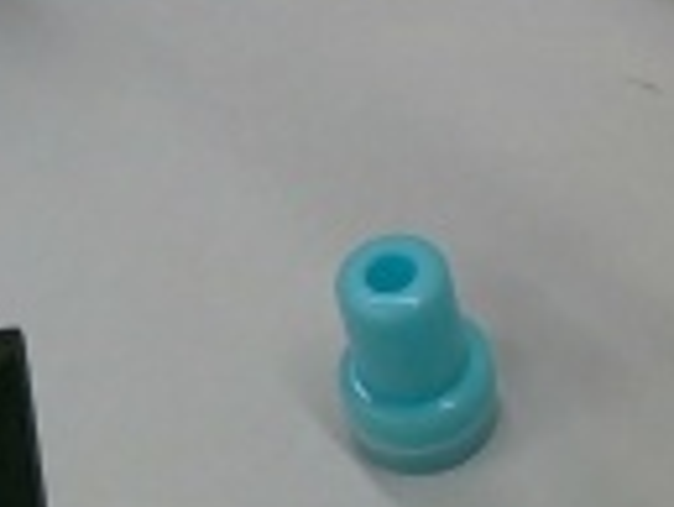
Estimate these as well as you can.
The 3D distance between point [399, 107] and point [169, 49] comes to 6.4 centimetres.
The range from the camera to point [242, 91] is 26.5 centimetres.
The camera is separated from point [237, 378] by 20.9 centimetres.
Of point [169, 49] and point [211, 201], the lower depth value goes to point [211, 201].
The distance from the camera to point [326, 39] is 27.2 centimetres.
